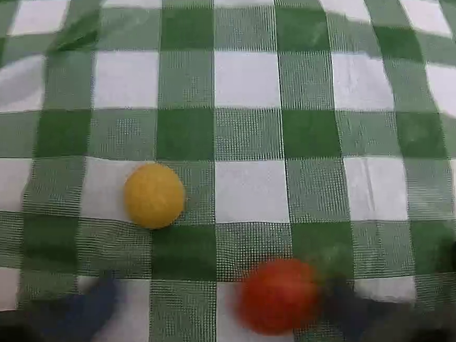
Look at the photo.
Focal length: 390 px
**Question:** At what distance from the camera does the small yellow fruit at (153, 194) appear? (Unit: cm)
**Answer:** Looks like 16.0 cm.

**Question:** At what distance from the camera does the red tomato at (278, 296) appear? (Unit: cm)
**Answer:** Looks like 14.4 cm.

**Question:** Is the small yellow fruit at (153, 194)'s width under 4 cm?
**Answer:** yes

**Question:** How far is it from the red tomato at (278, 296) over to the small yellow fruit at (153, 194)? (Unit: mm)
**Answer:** It comes to 65 mm.

